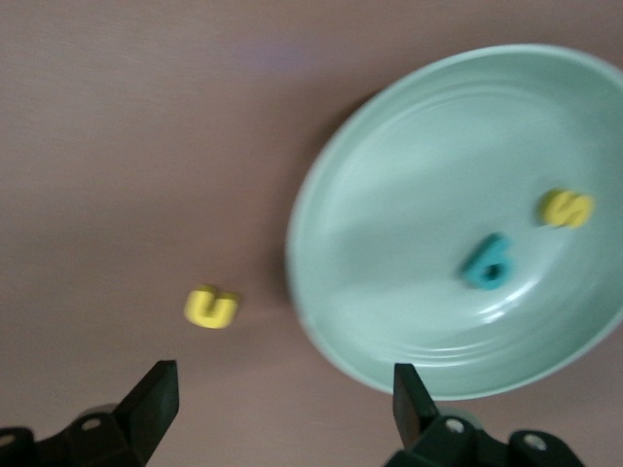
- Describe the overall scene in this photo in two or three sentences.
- A pale mint-green plate sits on a plain brownish surface, with a yellow letter and a blue character resting on it. Another yellow letter, shaped like a U, lies on the surface to the left of the plate. Two black gripper fingers reach in from the bottom edge.
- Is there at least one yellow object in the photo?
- Yes, there is.
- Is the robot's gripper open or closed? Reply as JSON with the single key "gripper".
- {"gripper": "open"}
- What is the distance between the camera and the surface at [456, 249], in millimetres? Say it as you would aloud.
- two hundred eighteen millimetres
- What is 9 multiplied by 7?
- 63
